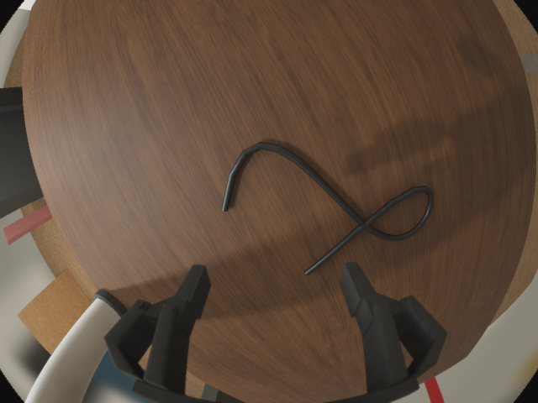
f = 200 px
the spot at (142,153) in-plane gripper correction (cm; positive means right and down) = -12.7, -5.6
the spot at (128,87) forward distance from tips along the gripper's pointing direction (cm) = 9.3
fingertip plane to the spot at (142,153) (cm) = 8.8
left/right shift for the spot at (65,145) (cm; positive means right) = -29.1
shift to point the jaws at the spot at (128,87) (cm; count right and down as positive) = -14.5, -12.6
